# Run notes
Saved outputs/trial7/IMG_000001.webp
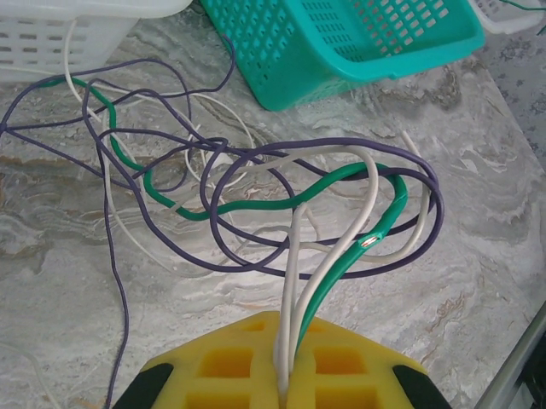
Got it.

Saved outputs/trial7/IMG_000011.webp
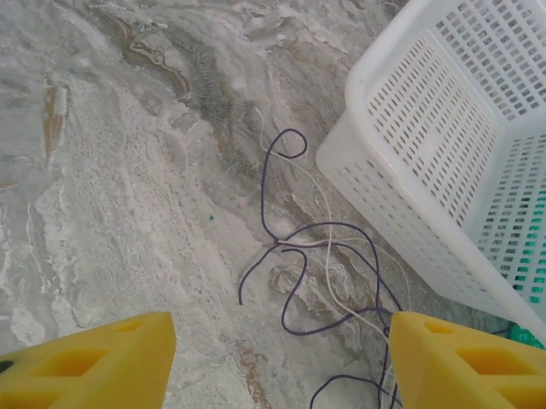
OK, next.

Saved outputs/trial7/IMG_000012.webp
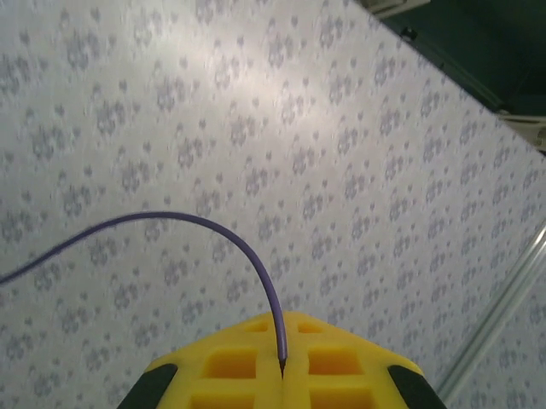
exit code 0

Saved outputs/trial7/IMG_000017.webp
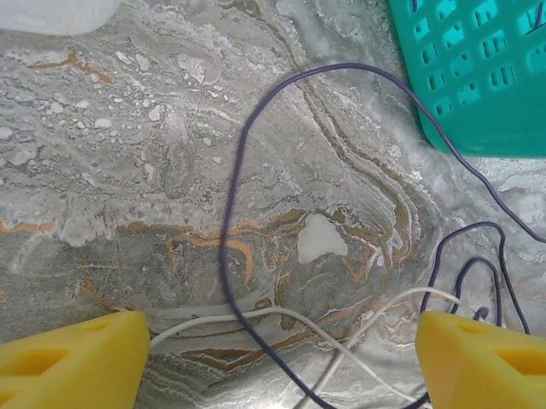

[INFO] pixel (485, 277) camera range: 6.2 inches
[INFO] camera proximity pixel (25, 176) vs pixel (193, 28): pixel (25, 176)
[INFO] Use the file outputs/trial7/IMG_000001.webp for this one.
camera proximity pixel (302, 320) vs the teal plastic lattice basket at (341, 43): pixel (302, 320)
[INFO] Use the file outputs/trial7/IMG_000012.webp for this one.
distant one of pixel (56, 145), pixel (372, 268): pixel (372, 268)
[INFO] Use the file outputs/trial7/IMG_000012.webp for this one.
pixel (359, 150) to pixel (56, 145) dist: 18.4 inches
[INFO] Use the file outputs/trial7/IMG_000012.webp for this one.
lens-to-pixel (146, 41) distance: 17.4 inches
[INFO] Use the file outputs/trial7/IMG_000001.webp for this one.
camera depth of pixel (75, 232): 7.5 inches
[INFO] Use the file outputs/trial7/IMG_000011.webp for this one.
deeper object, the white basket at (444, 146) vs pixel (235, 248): the white basket at (444, 146)
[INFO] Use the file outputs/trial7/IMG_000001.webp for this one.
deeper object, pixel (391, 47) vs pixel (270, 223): pixel (391, 47)
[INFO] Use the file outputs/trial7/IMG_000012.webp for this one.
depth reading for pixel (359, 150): 23.3 inches
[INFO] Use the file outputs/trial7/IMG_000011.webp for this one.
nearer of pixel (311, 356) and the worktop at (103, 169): the worktop at (103, 169)
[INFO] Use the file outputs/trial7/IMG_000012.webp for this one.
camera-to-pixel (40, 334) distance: 20.6 inches
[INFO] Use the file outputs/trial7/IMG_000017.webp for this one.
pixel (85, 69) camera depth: 3.9 inches
